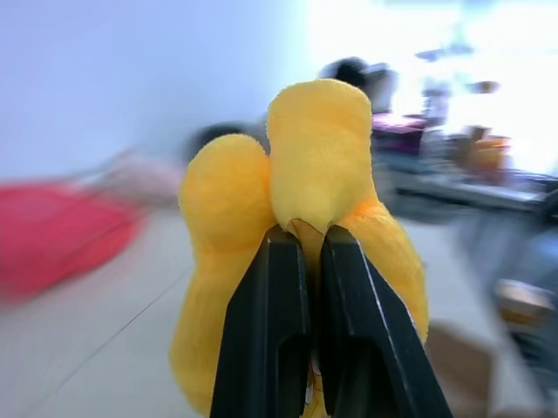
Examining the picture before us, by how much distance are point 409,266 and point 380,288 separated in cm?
4.1

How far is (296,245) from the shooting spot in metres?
0.08

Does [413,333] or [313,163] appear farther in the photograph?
[313,163]

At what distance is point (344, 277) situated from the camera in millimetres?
69

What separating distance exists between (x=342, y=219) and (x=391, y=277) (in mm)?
23

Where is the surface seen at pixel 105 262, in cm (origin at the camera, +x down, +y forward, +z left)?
(7.2, 46.3, 23.3)

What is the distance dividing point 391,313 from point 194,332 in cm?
5.8

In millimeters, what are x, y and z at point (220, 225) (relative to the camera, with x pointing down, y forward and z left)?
(5, 102, 17)

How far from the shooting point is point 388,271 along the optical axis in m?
0.10

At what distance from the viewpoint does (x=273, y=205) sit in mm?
99

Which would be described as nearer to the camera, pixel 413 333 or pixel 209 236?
pixel 413 333

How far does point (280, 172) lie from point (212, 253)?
0.03m

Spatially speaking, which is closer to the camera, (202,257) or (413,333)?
(413,333)

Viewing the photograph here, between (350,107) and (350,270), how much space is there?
0.05 m

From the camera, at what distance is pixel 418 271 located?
4.25 inches

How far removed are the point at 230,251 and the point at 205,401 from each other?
0.04 m

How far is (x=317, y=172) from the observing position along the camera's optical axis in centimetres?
9.3

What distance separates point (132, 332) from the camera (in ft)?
1.16

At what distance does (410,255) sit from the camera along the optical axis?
0.352 ft

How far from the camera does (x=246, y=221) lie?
0.334ft

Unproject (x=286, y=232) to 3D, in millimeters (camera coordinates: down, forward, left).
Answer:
(6, 90, -2)
